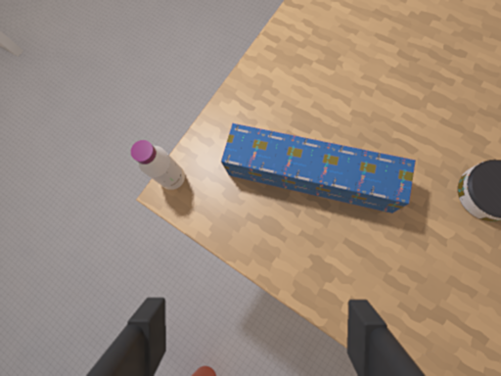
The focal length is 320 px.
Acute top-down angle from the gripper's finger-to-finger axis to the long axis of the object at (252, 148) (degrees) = 15
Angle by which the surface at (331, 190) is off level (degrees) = 89
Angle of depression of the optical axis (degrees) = 74
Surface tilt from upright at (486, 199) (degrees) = 90
